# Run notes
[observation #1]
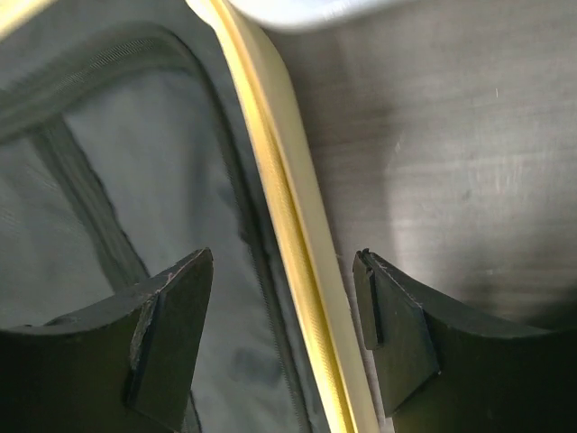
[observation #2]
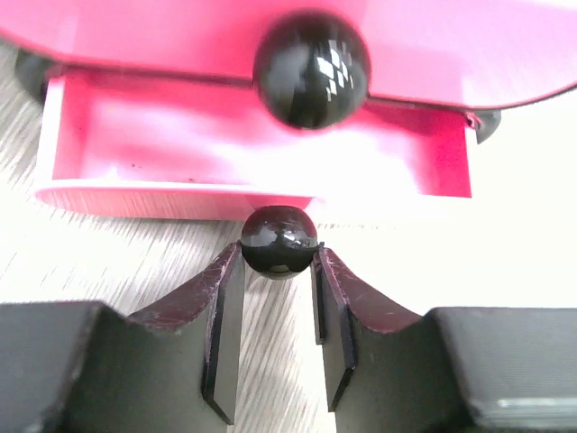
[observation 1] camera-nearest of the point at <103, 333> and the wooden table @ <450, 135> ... point at <103, 333>
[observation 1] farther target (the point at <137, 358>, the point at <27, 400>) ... point at <137, 358>
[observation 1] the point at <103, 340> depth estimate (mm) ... 63
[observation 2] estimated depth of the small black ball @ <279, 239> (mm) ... 130
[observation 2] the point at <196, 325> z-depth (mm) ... 70
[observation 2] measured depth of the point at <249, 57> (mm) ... 107
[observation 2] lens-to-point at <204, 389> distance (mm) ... 76
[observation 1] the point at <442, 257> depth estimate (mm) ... 231
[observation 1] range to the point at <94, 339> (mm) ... 60
